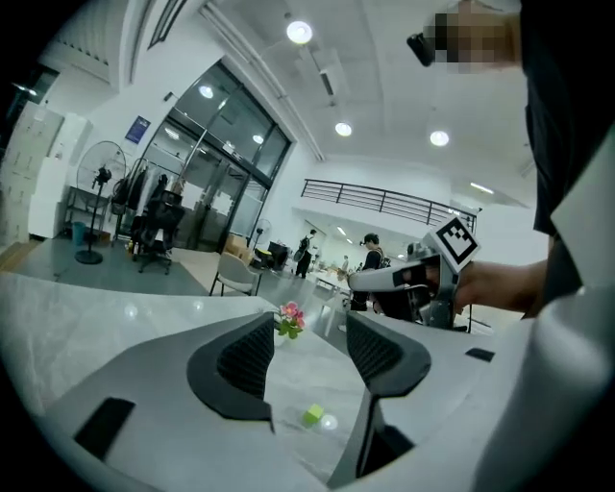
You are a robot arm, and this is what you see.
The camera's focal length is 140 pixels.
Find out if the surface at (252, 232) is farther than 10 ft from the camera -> yes
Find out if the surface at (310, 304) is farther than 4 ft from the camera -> yes
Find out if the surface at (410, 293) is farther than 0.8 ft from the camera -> no
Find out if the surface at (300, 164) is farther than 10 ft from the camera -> yes
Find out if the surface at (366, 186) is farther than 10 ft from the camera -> yes
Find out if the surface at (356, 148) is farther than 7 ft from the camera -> yes
